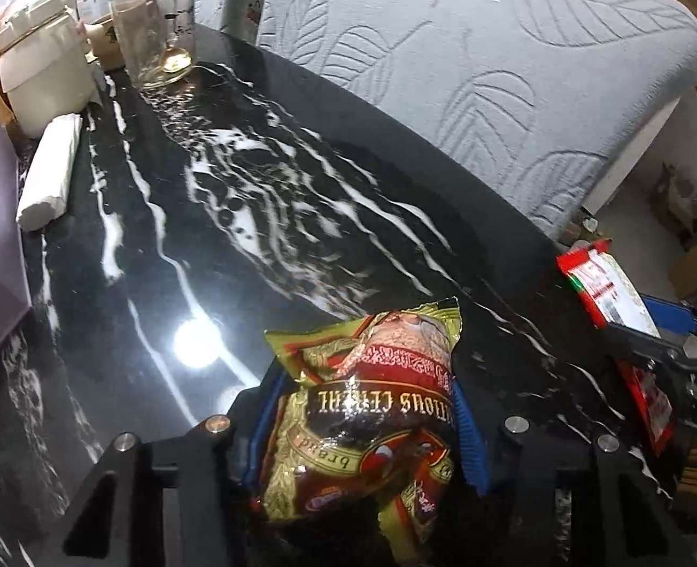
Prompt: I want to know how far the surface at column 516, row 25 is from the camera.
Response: 6.6 inches

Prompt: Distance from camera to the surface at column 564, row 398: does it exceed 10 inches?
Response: no

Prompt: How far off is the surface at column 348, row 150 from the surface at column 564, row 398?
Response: 7.4 inches

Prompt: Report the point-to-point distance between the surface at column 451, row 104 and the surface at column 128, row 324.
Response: 10.7 inches

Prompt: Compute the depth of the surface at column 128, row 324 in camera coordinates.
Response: 5.0 inches

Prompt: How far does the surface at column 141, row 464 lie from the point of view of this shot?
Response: 2.4 inches

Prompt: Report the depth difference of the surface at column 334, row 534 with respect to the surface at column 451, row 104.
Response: -6.3 inches

